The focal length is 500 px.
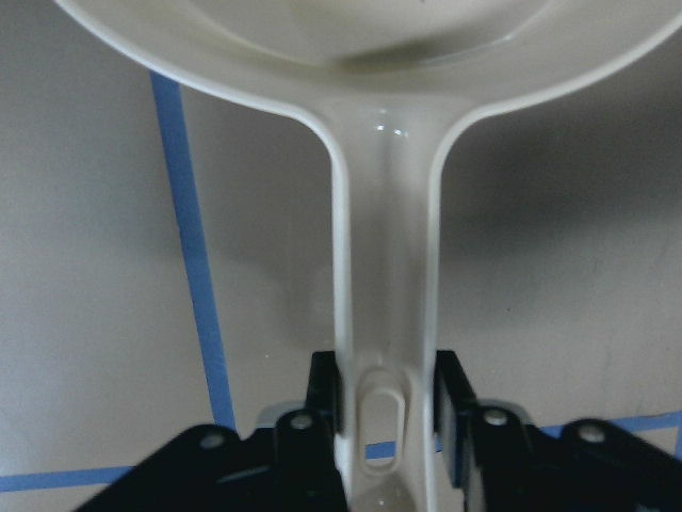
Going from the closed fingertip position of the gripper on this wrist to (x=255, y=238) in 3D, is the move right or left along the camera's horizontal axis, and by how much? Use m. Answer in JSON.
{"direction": "left", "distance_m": 0.051}

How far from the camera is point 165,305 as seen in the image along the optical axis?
0.217 meters

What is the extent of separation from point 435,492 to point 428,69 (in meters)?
0.146

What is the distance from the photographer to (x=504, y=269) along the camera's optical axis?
8.75 inches

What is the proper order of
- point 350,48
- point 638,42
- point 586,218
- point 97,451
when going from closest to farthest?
point 638,42 < point 350,48 < point 586,218 < point 97,451

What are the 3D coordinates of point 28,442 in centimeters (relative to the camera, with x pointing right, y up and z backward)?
(-15.3, -8.9, -23.5)

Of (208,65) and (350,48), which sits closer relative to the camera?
(208,65)

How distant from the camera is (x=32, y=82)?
0.599ft

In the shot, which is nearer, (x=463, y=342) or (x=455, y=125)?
(x=455, y=125)

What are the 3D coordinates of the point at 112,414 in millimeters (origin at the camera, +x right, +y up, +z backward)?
(-111, -75, -234)

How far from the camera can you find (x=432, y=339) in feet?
0.495

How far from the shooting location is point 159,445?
0.241 metres

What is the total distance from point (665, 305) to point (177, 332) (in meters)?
0.227

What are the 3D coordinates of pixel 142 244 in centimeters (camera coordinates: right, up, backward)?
(-8.6, 0.4, -20.7)

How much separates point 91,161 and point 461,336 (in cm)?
17.5

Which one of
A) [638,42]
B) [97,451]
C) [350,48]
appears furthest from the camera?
[97,451]

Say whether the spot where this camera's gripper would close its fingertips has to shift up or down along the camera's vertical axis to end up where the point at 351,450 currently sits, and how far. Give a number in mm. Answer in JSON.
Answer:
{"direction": "down", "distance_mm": 22}

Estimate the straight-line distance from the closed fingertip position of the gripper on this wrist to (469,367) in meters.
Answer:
0.093

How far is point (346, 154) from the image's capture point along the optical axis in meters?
0.150

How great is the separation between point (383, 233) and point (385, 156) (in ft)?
0.080

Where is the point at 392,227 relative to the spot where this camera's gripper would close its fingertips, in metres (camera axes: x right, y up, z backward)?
(0.002, 0.047, -0.001)

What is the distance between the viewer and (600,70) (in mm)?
139

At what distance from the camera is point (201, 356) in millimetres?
227

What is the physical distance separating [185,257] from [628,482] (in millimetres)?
174

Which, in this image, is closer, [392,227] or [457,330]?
[392,227]

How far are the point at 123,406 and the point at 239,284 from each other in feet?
0.276

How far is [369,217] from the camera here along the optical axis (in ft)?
0.518
